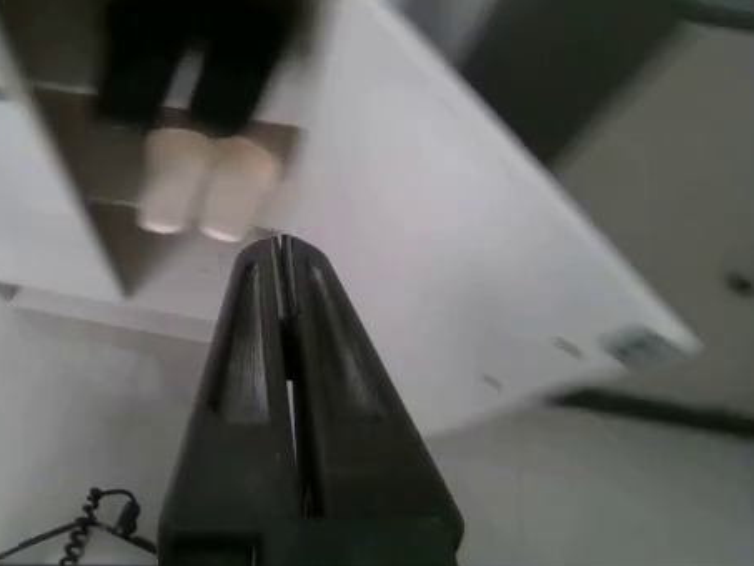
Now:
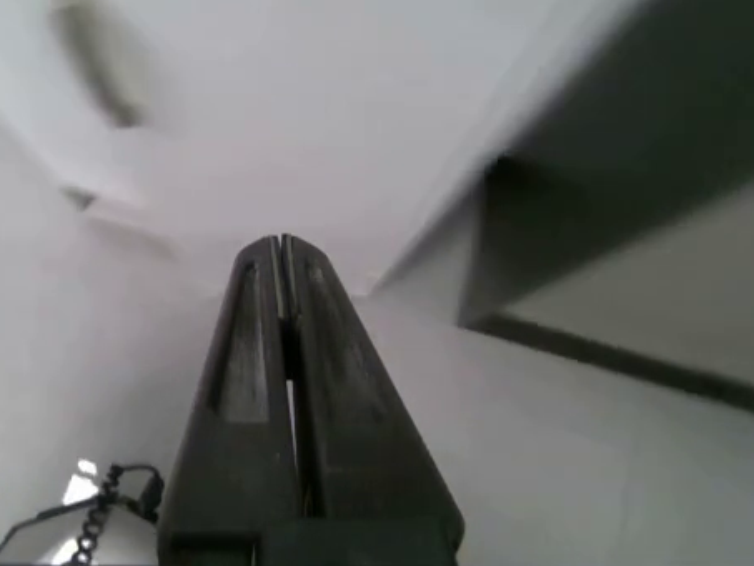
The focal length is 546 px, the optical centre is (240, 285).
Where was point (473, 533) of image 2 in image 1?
out of view
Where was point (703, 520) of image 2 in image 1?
[591, 524]
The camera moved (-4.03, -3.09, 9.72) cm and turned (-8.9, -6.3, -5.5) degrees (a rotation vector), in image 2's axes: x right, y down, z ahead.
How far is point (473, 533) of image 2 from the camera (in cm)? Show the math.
Same point in image 1: out of view, so can't triangulate
Estimated depth: about 90.7 cm
